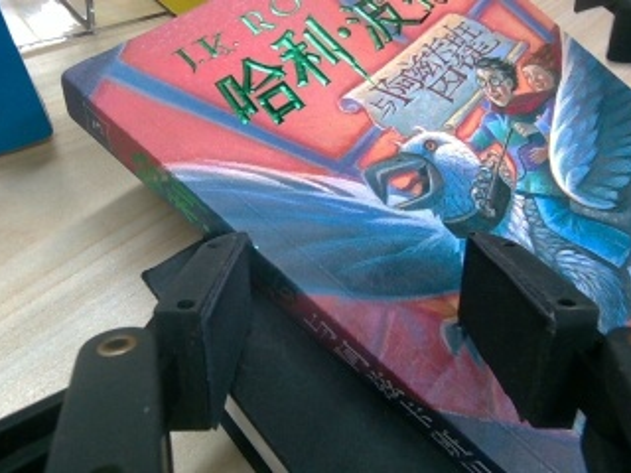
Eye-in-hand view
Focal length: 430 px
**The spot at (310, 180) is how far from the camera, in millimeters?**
110 mm.

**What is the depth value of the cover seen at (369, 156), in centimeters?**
12.2 cm.

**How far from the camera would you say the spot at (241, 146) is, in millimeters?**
111 mm.

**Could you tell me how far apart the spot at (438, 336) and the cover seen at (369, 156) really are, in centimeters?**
5.3 cm.

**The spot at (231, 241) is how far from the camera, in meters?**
0.088 m.

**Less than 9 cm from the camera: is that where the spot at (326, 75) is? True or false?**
False.

